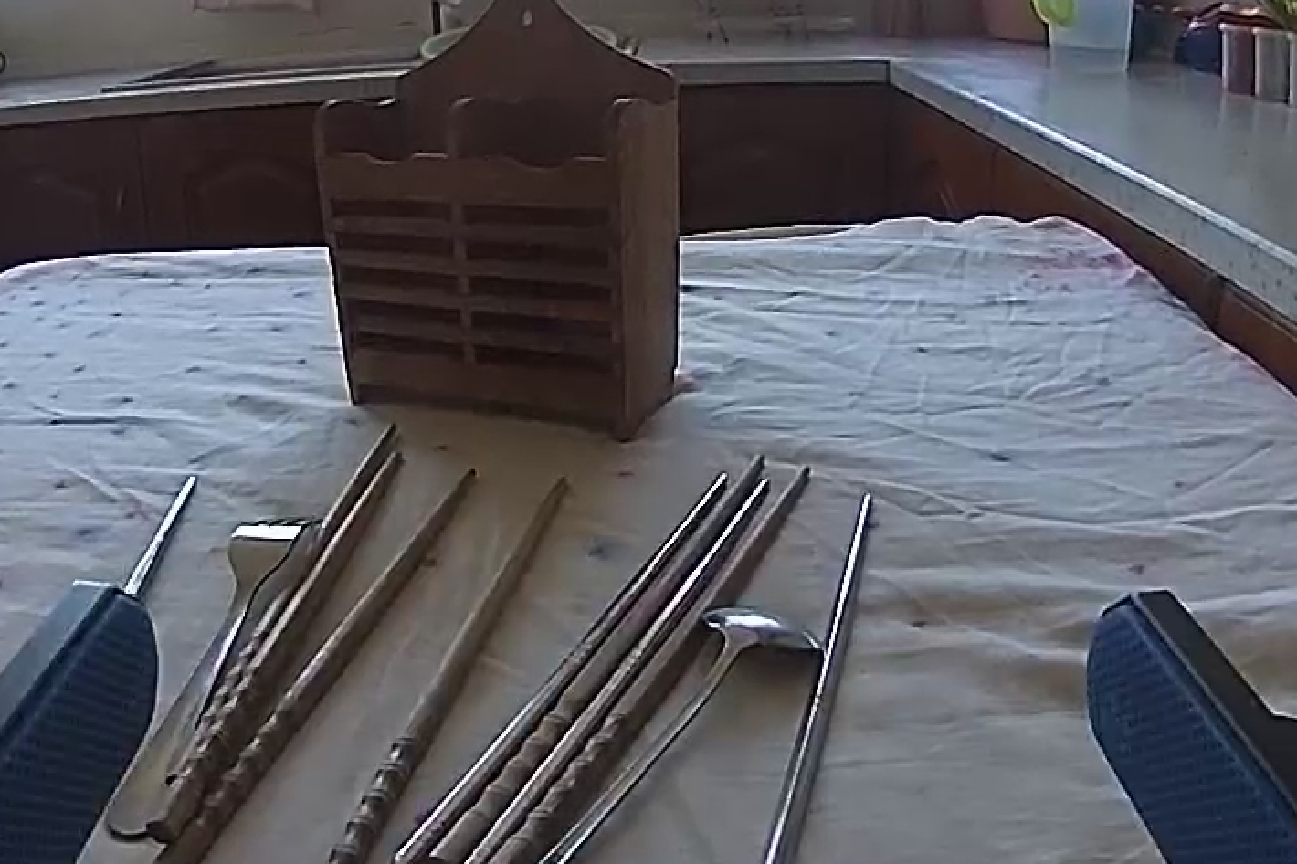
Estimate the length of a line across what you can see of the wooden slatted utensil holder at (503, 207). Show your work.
Physical span ≈ 15.9 cm
Opposite edges: (322, 210), (676, 210)
Apparent span = 676 − 322 = 354 px
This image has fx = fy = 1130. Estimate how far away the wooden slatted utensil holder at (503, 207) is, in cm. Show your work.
Depth = focal length × physical span ÷ apparent span = 1130 × 15.9 ÷ 354 = 50.8 cm
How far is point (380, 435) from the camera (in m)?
0.47
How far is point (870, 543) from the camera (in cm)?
36.9
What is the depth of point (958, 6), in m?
1.84
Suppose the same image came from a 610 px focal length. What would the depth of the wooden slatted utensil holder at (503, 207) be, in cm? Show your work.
Depth = focal length × physical span ÷ apparent span = 610 × 15.9 ÷ 354 = 27.4 cm
